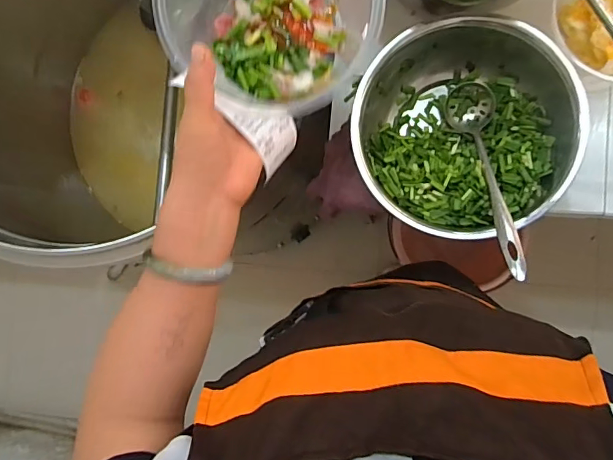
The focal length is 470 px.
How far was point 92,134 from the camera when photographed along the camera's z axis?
1.073 m

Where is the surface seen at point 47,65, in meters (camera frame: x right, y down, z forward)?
(-0.547, -0.348, 0.989)

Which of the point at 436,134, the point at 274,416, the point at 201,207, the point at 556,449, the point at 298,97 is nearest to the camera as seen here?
the point at 556,449

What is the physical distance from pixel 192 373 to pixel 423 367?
0.665ft

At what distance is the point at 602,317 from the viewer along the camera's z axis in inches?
56.55

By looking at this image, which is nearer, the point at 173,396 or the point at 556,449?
the point at 556,449

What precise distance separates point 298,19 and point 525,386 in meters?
0.360

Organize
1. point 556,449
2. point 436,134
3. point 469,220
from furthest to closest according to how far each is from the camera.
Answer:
point 436,134 > point 469,220 > point 556,449

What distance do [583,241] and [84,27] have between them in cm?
140.4

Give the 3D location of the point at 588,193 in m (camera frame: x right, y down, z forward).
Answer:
(0.373, -0.048, 0.608)

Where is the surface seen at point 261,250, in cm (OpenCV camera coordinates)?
(-11.8, 5.4, 122.5)

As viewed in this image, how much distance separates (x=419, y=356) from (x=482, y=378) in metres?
0.039

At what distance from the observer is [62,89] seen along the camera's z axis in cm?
103.9

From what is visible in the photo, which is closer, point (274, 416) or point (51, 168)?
point (274, 416)

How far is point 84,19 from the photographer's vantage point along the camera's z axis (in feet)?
3.301

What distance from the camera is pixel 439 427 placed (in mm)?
250

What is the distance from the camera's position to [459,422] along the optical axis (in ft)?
0.827

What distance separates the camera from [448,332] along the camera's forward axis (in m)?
0.320

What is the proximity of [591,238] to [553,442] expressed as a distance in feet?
4.171

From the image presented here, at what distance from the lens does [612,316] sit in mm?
1409

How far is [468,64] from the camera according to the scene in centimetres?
60.3

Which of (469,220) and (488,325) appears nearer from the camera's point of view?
(488,325)

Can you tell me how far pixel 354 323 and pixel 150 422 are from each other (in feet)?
0.581
